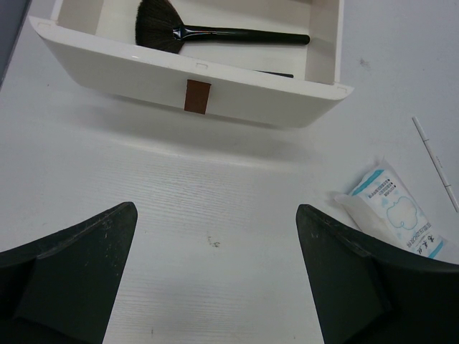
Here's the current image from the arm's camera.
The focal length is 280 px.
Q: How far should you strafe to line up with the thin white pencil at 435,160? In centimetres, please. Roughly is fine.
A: 31 cm right.
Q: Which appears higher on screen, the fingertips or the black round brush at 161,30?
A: The black round brush at 161,30.
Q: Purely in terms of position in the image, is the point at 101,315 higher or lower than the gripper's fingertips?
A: Lower.
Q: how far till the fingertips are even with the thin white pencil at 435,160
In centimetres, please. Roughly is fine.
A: Around 20 cm.
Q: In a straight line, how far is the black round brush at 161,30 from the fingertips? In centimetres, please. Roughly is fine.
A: Around 22 cm.
